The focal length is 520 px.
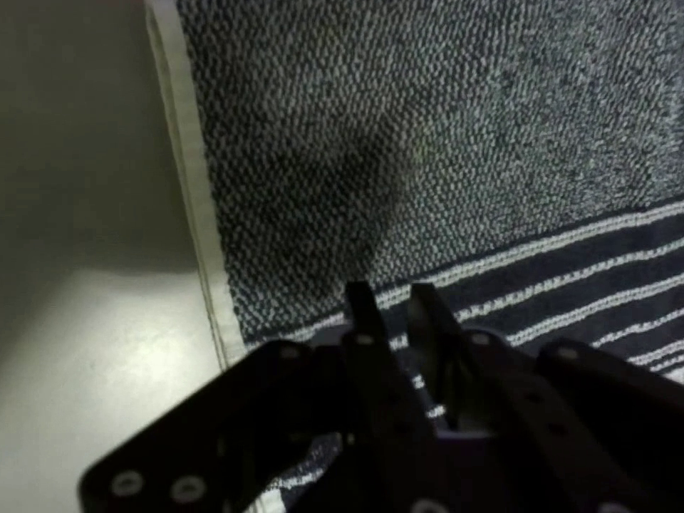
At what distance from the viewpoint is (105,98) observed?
0.499ft

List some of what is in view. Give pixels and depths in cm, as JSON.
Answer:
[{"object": "pale hem", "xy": [194, 157], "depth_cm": 16.7}]

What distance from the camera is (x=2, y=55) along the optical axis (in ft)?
0.46

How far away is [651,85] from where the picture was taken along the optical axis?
0.26 meters

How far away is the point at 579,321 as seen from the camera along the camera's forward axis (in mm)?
271

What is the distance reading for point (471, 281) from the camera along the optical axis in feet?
0.77

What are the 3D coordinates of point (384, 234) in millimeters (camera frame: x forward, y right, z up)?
(209, 17, 9)

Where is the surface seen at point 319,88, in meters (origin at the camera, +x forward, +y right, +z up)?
(0.183, -0.008, 0.059)

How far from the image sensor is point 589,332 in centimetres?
27.6

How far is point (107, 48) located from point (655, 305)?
29.2 cm

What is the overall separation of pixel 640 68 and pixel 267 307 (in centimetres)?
20.5

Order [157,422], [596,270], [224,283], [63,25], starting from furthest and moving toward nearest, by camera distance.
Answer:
[596,270] → [224,283] → [63,25] → [157,422]

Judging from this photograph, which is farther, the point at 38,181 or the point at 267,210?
the point at 267,210

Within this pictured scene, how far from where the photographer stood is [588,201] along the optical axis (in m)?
0.26

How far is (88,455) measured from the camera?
0.563 ft

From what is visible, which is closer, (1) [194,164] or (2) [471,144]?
(1) [194,164]

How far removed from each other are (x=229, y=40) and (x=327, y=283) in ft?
0.30

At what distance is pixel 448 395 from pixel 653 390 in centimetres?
4.7
